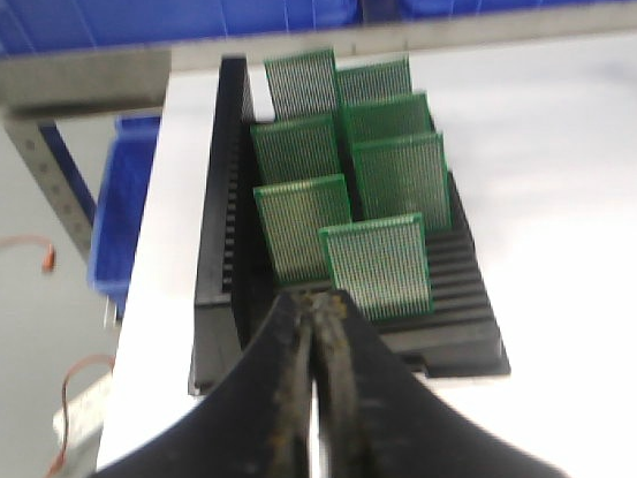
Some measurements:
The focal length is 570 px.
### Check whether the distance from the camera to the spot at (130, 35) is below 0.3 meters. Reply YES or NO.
NO

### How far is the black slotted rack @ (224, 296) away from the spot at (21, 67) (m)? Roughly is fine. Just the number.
0.39

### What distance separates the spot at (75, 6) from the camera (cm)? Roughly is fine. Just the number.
50

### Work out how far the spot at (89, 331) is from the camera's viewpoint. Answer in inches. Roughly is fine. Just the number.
46

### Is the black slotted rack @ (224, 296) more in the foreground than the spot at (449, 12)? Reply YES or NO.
YES

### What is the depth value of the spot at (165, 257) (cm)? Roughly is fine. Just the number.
44

